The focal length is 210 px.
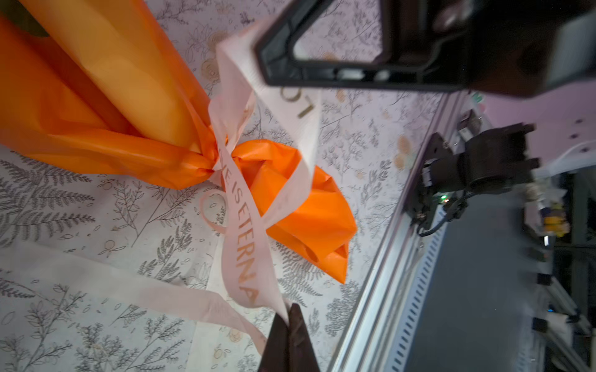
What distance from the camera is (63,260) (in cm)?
19.4

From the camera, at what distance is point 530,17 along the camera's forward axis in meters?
0.061

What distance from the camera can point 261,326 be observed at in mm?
259

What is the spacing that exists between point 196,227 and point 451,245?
19.07 inches

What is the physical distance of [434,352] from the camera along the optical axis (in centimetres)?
36.9

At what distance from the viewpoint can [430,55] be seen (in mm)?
77

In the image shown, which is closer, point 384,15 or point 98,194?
point 384,15

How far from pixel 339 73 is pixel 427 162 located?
0.418 m

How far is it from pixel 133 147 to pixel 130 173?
4.4 centimetres

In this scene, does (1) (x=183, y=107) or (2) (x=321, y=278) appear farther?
(2) (x=321, y=278)

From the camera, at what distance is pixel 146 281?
218 mm

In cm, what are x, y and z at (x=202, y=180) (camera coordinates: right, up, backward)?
(-8.7, 1.4, -21.1)

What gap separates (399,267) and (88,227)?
0.432m

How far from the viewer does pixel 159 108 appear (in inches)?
6.31

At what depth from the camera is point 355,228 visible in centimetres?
27.4

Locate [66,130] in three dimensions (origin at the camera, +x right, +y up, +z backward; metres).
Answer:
(-0.148, 0.041, -0.138)

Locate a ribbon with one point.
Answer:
[245, 251]
